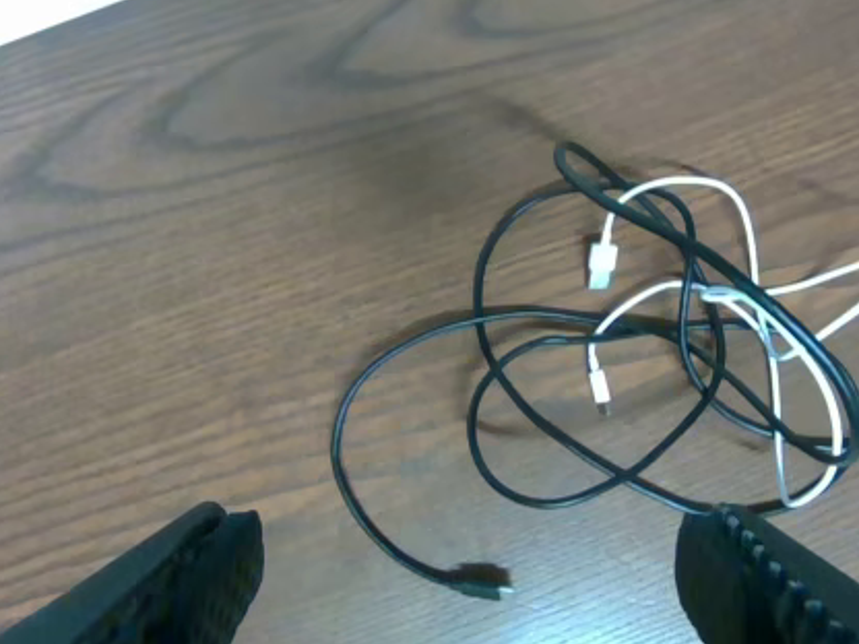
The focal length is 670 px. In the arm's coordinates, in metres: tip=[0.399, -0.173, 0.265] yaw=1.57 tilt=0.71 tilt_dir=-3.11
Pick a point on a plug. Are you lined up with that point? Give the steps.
Plug: at (601, 263)
Where the gripper would land if lowered straight down: (482, 495)
Error right in the image ≈ 0.067 m
Error up in the image ≈ 0.127 m
Image right, in the arm's axes = (cos(yaw), sin(yaw)) = (cos(1.57), sin(1.57)) = (0.001, 1.000)
Image up, in the arm's axes = (-sin(yaw), cos(yaw)) = (-1.000, 0.001)
Move = error right × image right + error up × image up = 0.067 × (0.001, 1.000) + 0.127 × (-1.000, 0.001) = (-0.127, 0.067) m
New position = tip + move = (0.399, -0.173) + (-0.127, 0.067) = (0.272, -0.106) m
Distance to move = √((-0.127)² + 0.067²) = 0.144 m
Lined up (within 0.02 m)? 0.144 ≥ 0.02, so no
